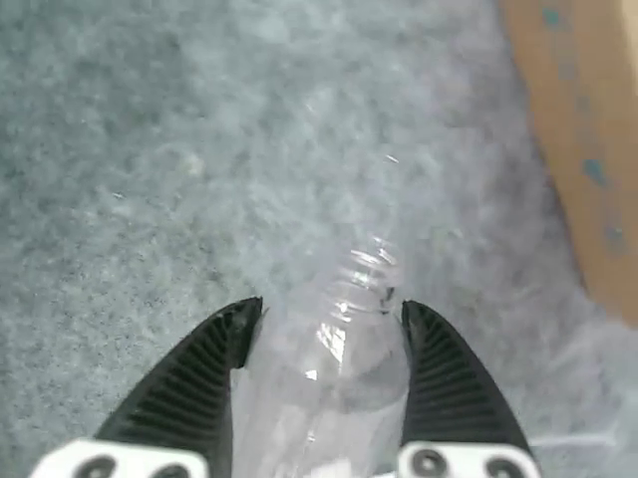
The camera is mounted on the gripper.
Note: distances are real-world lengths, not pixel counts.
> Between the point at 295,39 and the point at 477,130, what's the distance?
~2.8 inches
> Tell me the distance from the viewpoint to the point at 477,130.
~6.4 inches
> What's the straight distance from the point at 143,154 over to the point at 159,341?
~2.7 inches
